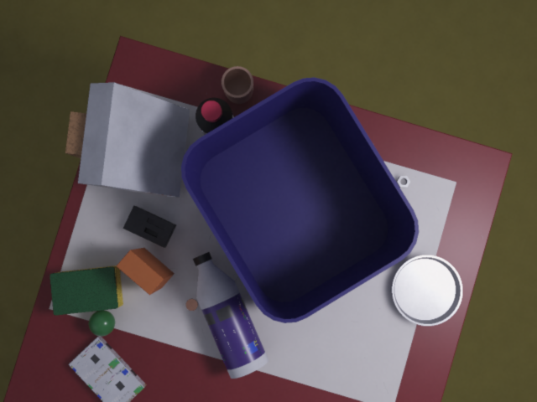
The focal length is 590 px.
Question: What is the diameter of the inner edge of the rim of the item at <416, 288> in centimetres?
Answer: 11.2

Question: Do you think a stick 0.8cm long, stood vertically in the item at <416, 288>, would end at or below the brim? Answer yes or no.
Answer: Yes.

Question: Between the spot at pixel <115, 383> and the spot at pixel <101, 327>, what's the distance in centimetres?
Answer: 10.2

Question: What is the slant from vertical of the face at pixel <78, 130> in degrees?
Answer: 90

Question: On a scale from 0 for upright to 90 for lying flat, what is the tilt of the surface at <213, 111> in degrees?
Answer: 90

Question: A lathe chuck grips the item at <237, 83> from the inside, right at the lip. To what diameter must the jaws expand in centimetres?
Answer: 4.4

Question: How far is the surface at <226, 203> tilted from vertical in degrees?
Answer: 90

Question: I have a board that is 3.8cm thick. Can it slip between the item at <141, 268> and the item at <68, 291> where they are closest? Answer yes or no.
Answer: No.

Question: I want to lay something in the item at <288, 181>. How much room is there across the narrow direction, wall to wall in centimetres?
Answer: 24.5

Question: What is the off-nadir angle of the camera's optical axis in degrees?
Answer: 3

